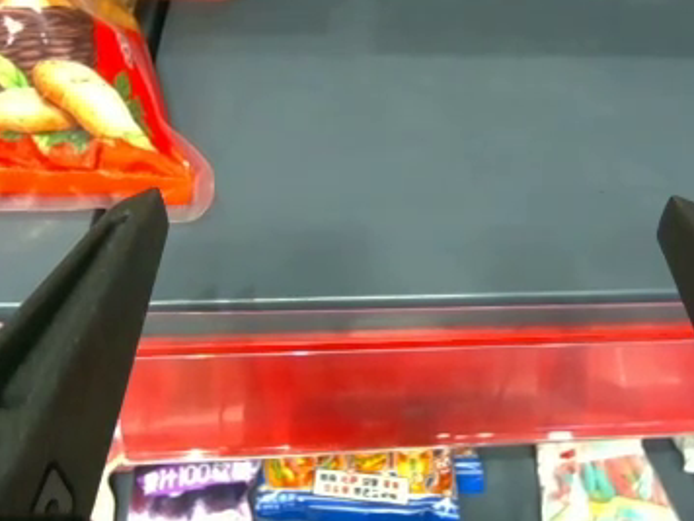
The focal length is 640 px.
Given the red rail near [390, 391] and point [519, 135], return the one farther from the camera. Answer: Point [519, 135]
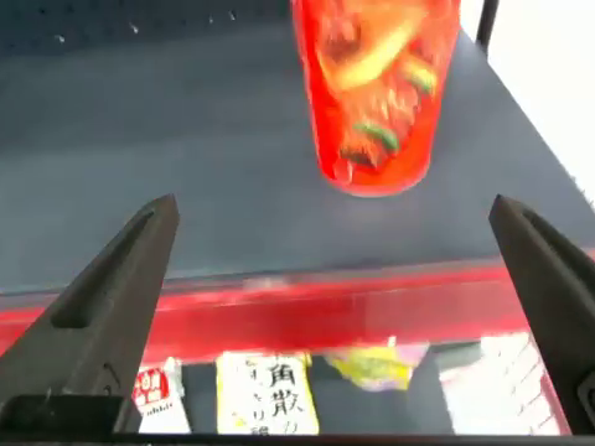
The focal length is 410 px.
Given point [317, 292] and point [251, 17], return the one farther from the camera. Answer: Point [251, 17]
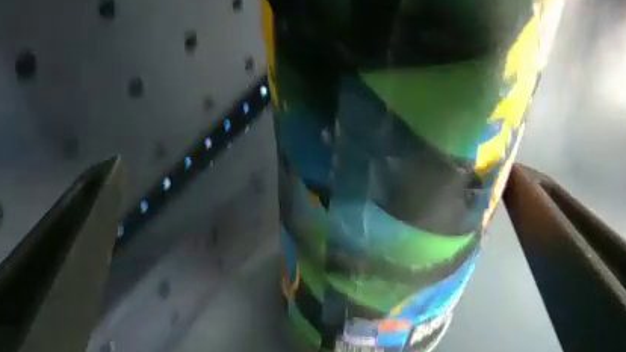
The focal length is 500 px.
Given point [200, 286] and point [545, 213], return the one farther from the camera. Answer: Point [200, 286]
